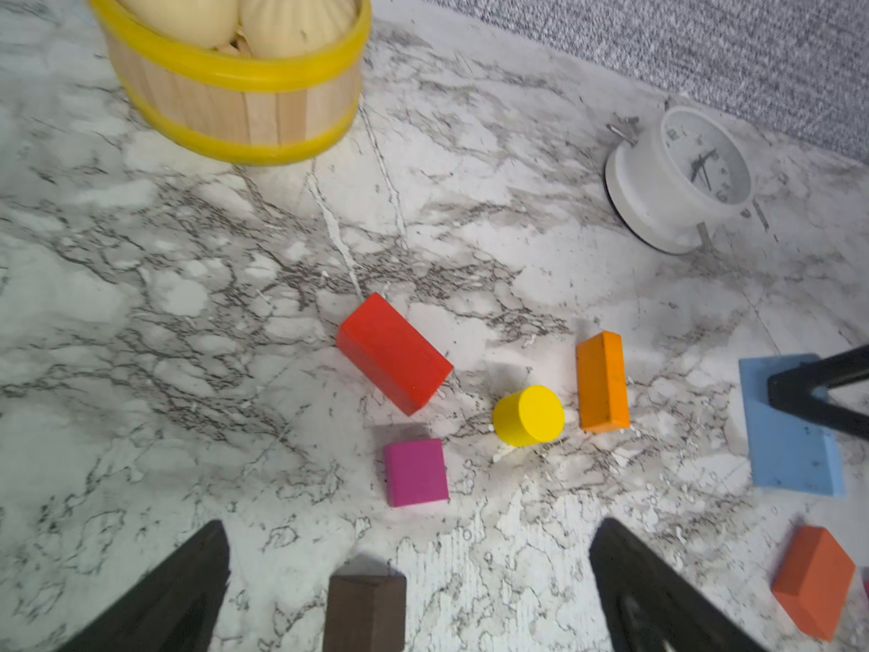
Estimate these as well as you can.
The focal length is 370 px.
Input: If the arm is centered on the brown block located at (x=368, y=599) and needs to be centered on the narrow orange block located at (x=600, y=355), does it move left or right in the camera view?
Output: Right
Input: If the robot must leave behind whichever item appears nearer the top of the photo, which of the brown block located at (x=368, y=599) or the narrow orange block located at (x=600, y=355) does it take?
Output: The brown block
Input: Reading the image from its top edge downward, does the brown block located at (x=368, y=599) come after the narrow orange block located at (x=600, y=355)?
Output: Yes
